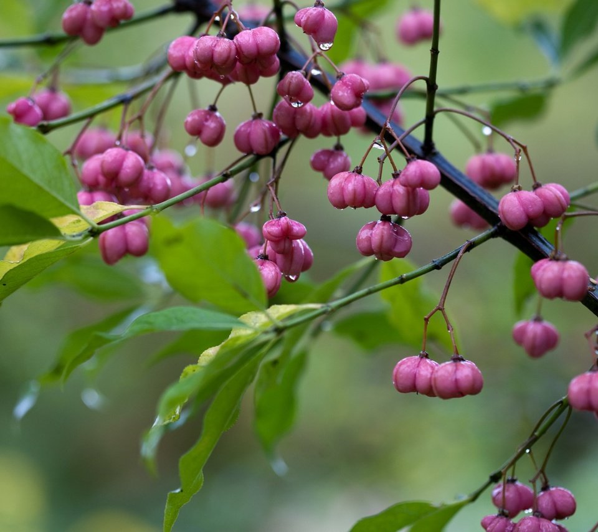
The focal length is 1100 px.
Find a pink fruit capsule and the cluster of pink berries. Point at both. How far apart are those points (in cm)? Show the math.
Pink fruit capsule: pixel (384, 240), depth ≈ 28.0 cm
Cluster of pink berries: pixel (387, 203), depth ≈ 27.6 cm
Difference in the image plane ≈ 0.9 cm
Depth difference = 28.0 - 27.6 = 0.4 cm
Total distance = sqrt(difference in the image plane^2 + depth difference^2) = sqrt(0.9^2 + 0.4^2) = 1.0 cm
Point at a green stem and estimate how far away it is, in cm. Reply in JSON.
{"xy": [388, 283], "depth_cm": 27.3}
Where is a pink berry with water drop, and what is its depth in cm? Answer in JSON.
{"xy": [352, 190], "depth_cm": 28.1}
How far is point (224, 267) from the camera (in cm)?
25.5
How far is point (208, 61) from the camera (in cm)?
28.6
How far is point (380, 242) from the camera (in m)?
0.28
